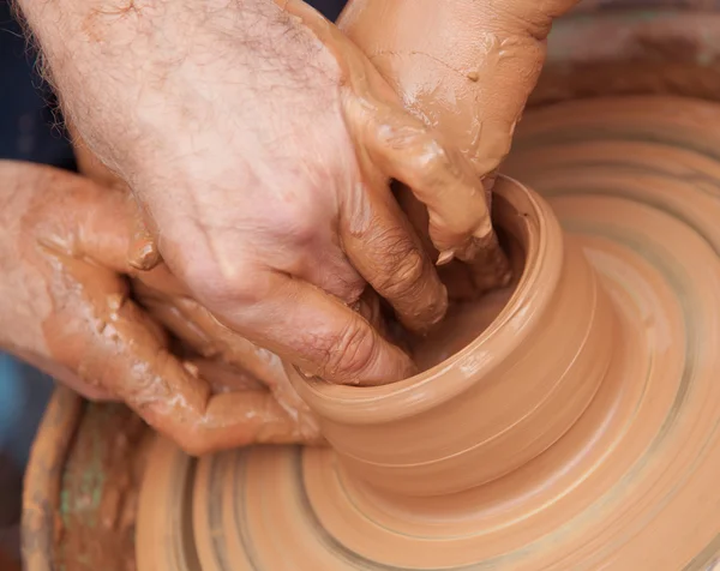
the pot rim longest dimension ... 10 centimetres
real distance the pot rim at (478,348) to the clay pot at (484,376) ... 1 centimetre
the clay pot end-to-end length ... 11 centimetres
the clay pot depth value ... 42 centimetres
